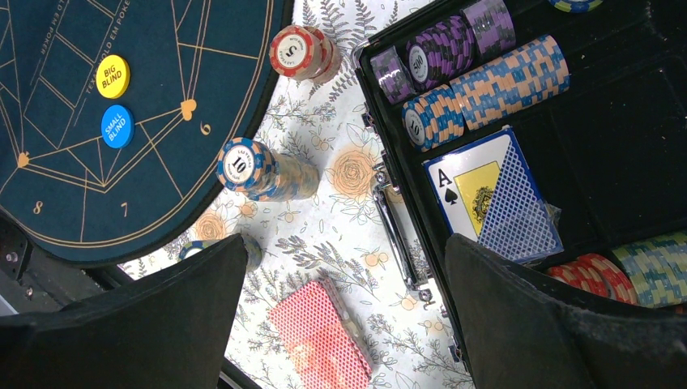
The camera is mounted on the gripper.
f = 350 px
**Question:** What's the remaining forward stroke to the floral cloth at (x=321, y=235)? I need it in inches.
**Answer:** 3.9

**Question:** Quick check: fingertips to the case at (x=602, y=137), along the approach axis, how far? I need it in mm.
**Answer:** 100

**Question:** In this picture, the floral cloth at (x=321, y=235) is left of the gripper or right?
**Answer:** left

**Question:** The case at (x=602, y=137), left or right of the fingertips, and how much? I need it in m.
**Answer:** right 0.173

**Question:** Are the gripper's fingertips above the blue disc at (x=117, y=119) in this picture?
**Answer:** no

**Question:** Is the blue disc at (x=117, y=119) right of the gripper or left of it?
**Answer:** left

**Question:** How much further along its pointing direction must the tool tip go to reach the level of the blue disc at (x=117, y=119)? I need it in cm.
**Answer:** 24.8

